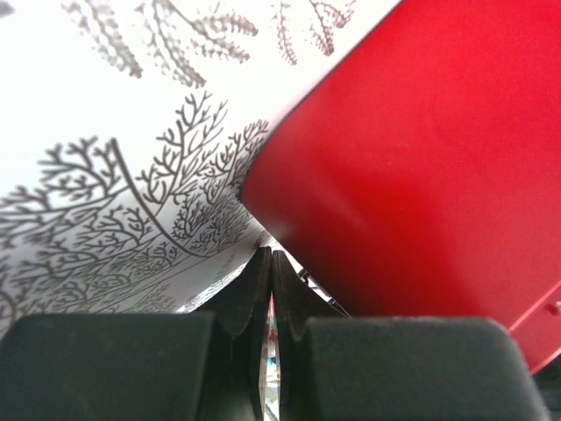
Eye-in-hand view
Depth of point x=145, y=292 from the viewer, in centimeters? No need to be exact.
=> ~8 cm
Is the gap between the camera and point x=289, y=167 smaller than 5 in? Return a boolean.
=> True
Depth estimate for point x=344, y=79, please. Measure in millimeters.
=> ~65 mm
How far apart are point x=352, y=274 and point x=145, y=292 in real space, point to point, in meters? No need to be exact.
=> ~0.05 m
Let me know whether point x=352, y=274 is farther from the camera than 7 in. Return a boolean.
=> False
